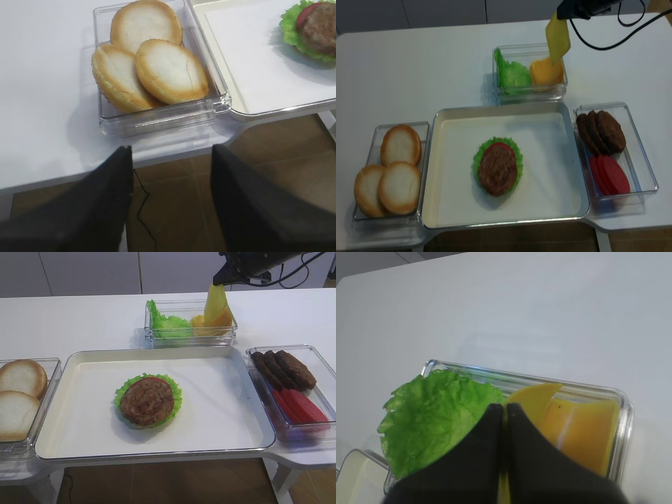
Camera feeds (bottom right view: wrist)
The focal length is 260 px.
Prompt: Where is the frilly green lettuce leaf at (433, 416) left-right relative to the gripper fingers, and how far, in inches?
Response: The TCP must translate sideways to align with the frilly green lettuce leaf at (433, 416), by 2.8 inches left.

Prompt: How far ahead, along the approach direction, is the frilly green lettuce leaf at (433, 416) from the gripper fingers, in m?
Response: The forward offset of the frilly green lettuce leaf at (433, 416) from the gripper's fingertips along the tool axis is 0.117 metres.

